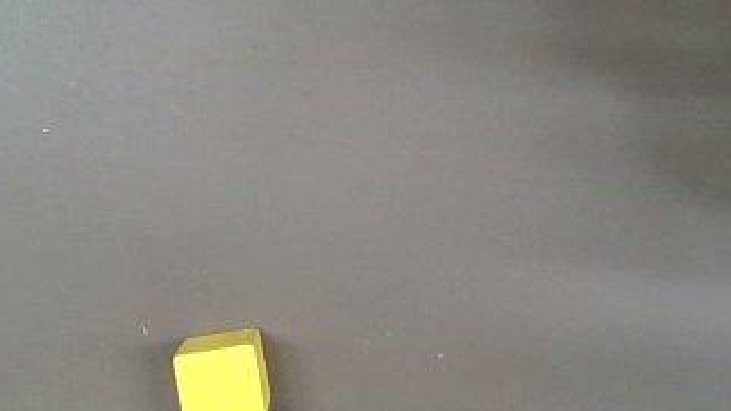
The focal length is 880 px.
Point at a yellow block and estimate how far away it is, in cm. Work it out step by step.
Location: (223, 391)
Endpoints: (177, 389), (266, 374)
Size in pixels = √((266 - 177)² + (389 - 374)²) = 90 px
True size ≈ 5.4 cm
Depth = focal length · true size / size in pixels = 880 · 5.4 / 90 = 52.8 cm
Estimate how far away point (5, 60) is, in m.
0.556
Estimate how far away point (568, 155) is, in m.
0.551
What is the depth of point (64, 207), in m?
0.562
